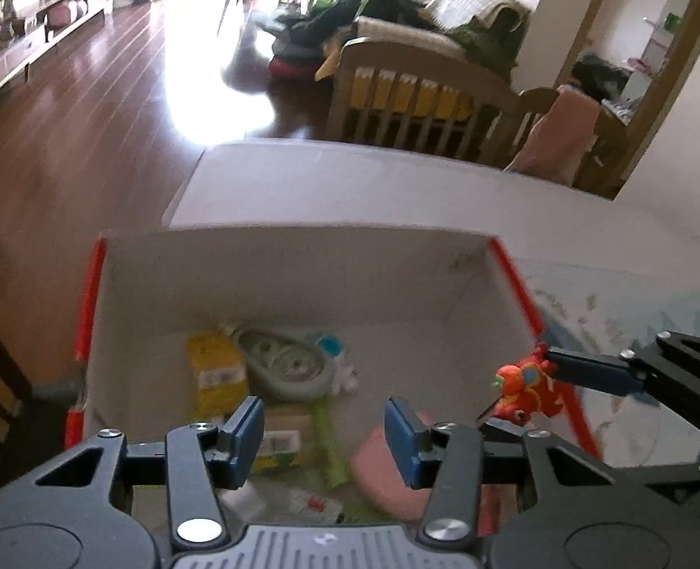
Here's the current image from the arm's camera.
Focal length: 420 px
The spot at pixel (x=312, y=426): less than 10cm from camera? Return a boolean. false
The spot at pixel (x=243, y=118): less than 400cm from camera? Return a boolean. true
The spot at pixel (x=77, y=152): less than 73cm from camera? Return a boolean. false
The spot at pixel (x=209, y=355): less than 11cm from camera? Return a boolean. false
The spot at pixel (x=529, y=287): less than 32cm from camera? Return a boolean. false
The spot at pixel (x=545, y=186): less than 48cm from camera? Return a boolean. false
